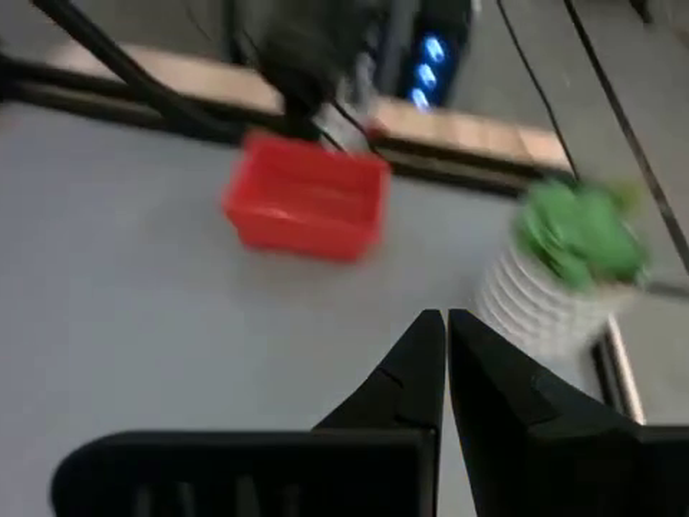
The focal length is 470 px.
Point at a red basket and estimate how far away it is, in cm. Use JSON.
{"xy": [306, 191], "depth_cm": 53.1}
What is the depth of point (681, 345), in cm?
143.1
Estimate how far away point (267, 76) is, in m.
0.518
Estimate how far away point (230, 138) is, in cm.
57.0
